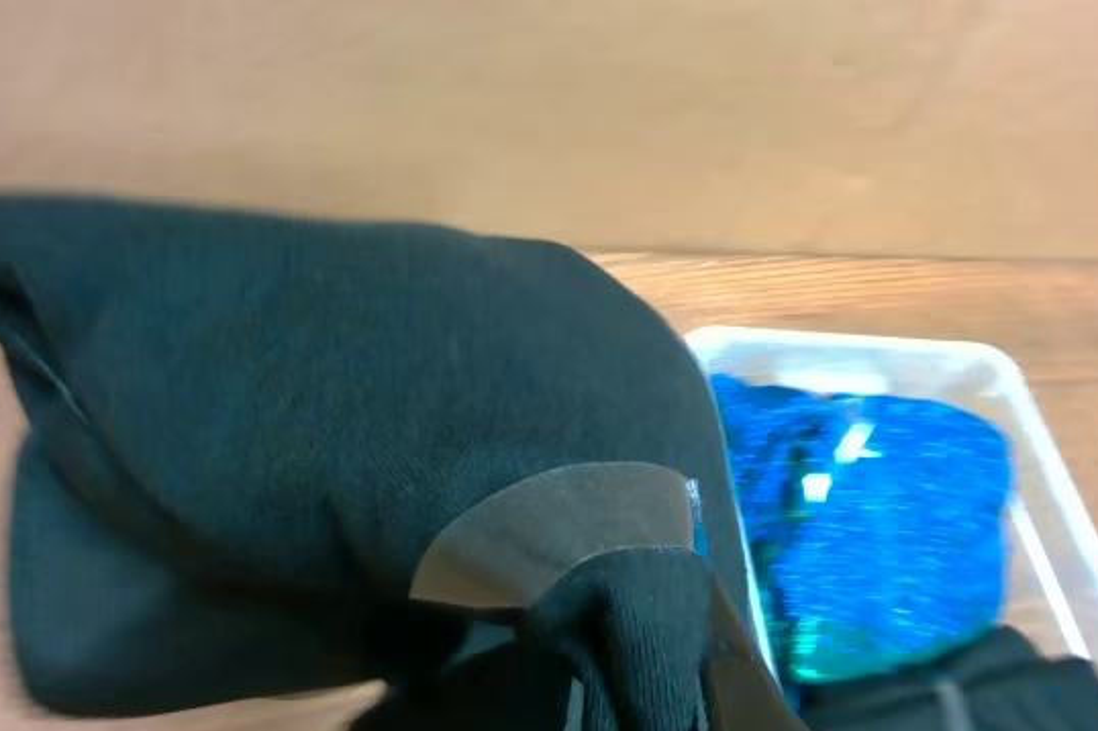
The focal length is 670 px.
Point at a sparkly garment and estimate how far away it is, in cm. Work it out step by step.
Pixel: (870, 472)
Edge pixels: (856, 396), (915, 659)
Apparent span = √((915 - 856)² + (659 - 396)²) = 270 px
Actual span ≈ 16.2 cm
Distance = focal length × actual span / apparent span = 670 × 16.2 / 270 = 40.2 cm
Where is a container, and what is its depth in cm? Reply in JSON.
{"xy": [1070, 605], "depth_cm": 44.6}
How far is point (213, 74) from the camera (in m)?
0.390
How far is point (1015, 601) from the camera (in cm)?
48.2
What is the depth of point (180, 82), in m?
0.389
